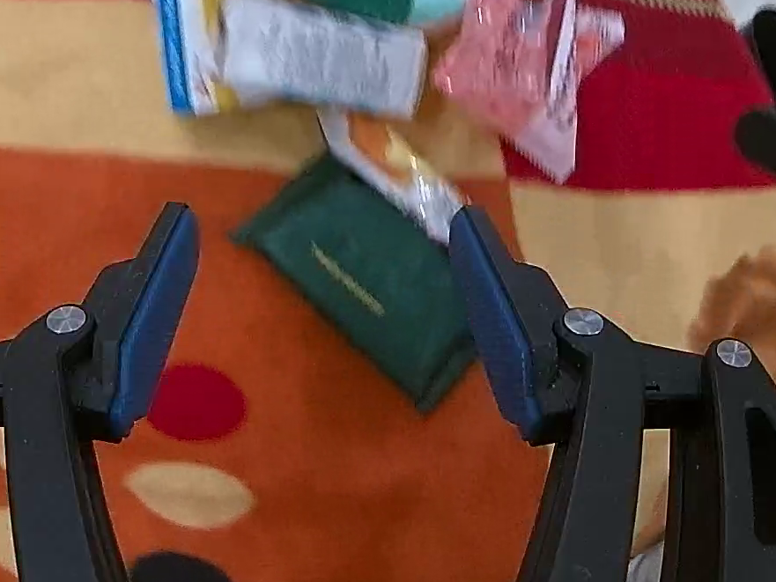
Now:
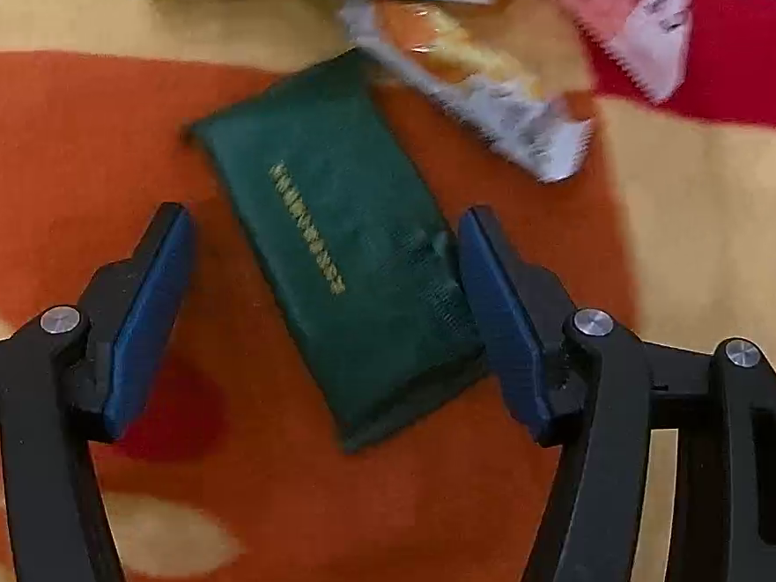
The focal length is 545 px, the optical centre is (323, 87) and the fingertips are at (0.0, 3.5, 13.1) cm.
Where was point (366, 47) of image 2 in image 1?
[339, 154]
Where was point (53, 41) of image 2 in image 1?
[104, 144]
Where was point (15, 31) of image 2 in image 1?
[71, 133]
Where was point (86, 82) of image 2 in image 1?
[137, 178]
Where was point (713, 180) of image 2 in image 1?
[604, 241]
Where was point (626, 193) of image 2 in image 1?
[527, 254]
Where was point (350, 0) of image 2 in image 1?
[328, 118]
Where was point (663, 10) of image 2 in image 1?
[559, 112]
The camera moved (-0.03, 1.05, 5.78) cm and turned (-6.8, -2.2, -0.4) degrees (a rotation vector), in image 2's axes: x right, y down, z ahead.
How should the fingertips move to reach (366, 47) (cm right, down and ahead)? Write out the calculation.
In image 1: (339, 154)
Lens distortion: small
Corrected for the turn = (339, 154) rotated by (6.8, 2.2, 0.4) degrees = (360, 89)
Parallax in y = 89 - 47 = 42 px
Pixels from centre = 89 - 87 = 2 px
Depth = (focal length × move down - pixels from centre × move ahead) / parallax = (545 × 1.05 - 2 × 5.78) / 42 = (572.25 - 11.56) / 42 = 560.69 / 42 = 13.3 cm
Right of the camera = (x - centre x) × depth / focal length = (366 - 323) × 13.3 / 545 = 1.0 cm
Down from the camera = (y - centre y) × depth / focal length = (47 - 87) × 13.3 / 545 = -1.0 cm
Offset = (right, down, depth) - fingertips = (1.0, -1.0, 13.3) - (0.0, 3.5, 13.1) = (1.0, -4.5, 0.2) cm
Between the fingers? no
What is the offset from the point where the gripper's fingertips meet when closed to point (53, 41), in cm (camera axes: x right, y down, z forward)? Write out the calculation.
In image 1: (104, 144)
Lens distortion: too large to triangulate
Estimated depth ≈ 14.1 cm
Right of the camera ≈ -7.7 cm
Down from the camera ≈ -1.3 cm
Offset = (right, down, depth) - fingertips = (-7.7, -1.3, 14.1) - (0.0, 3.5, 13.1) = (-7.7, -4.8, 1.0) cm
Between the fingers? no
